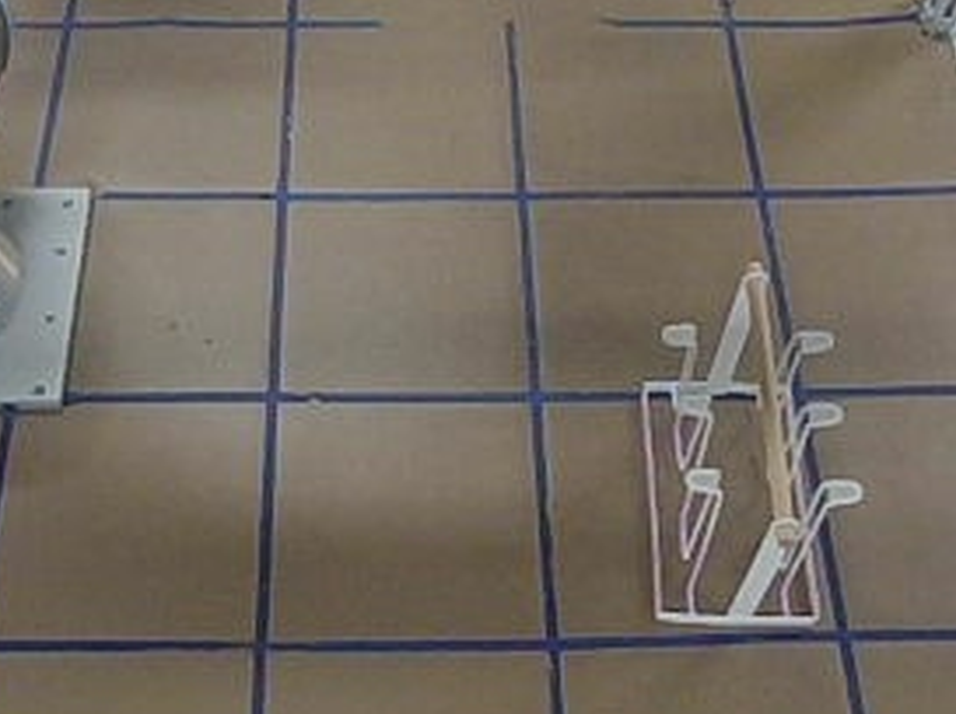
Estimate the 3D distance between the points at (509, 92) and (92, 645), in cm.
72.5
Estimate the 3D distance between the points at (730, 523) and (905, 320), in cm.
28.8
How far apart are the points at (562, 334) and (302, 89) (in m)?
0.408
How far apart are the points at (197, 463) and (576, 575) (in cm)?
34.6
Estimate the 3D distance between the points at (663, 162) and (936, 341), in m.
0.321
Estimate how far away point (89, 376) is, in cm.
119.6
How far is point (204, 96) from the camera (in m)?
1.370
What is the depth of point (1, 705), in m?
1.040
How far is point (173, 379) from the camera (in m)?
1.192
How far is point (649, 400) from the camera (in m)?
1.174
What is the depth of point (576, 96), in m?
1.367
